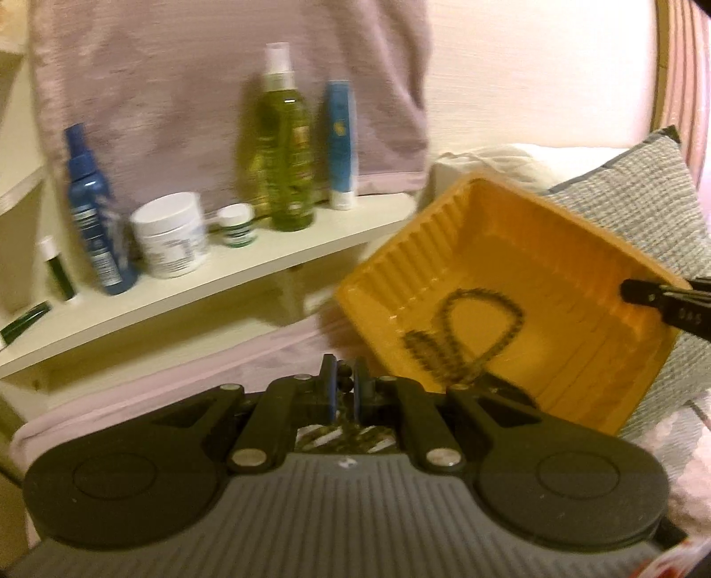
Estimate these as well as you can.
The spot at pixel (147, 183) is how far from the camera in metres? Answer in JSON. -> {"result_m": 0.249}
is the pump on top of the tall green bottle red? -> no, its top is white
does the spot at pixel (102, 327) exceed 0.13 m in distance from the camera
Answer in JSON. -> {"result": true}
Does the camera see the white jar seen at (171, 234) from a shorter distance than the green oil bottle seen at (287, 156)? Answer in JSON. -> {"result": true}
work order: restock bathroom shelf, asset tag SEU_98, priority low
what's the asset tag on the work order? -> SEU_98
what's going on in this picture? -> a black gripper is in front of a pale shelf of toiletries, with a tilted yellow-orange bin holding a dark coiled item and a grey cushion to the right.
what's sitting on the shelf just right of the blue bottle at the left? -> a white tub with a lid
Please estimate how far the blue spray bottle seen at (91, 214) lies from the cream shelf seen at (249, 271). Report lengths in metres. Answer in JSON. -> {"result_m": 0.145}
